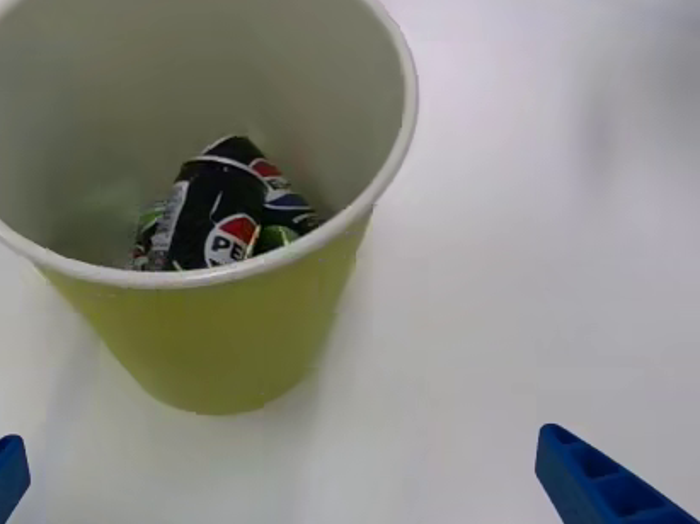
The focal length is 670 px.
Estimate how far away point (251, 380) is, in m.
0.383
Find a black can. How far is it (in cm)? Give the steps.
Position in the image: (206, 215)
Opposite edges: (164, 212), (258, 226)
Size in pixels = √((258 − 164)² + (226 − 212)²) = 95 px
Physical size ≈ 5.1 cm
Depth = focal length × physical size / size in pixels = 670 × 5.1 / 95 = 36.0 cm
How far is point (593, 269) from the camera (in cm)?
51.1
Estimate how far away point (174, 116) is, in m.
0.431
